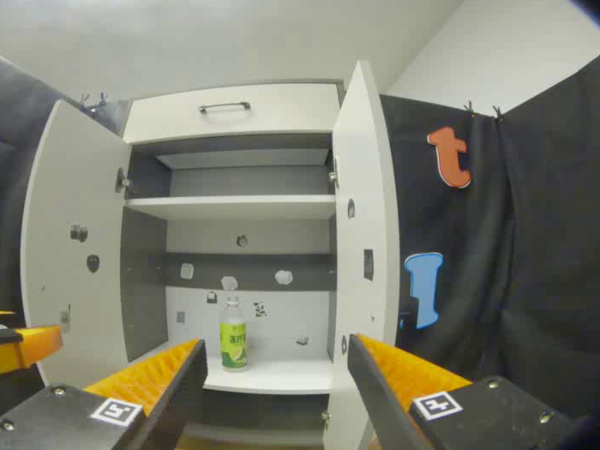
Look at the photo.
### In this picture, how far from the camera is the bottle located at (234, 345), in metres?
0.592 m

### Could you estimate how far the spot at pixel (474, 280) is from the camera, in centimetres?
87.4 cm

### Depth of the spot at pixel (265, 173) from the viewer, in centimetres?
82.5 cm

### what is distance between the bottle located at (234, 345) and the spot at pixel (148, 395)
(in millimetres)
585 mm

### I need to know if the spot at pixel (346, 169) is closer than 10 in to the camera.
Nope

